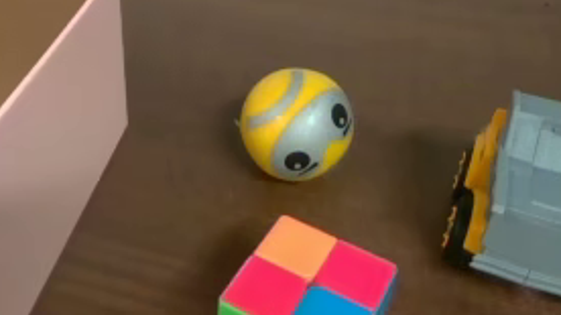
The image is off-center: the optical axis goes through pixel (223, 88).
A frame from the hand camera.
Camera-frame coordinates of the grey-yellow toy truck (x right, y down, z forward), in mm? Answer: [128, 42, 265]
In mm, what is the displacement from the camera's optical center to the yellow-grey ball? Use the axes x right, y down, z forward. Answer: [35, 16, 321]
